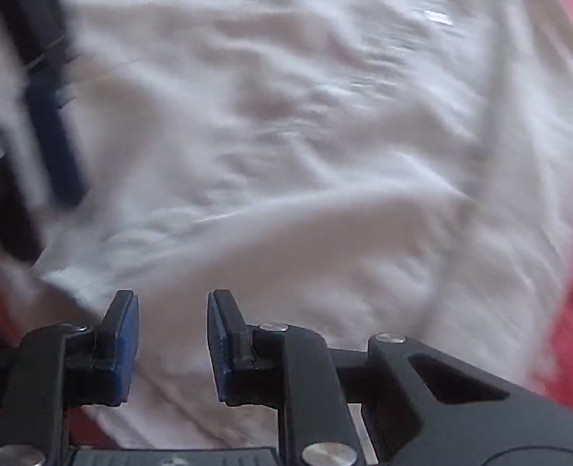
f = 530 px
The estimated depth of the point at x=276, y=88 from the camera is 12 inches.
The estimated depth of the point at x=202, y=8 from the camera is 13 inches.
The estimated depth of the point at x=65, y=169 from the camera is 8 inches.
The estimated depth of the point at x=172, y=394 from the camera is 8 inches.
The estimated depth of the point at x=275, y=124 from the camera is 11 inches.
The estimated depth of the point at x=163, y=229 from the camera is 9 inches.
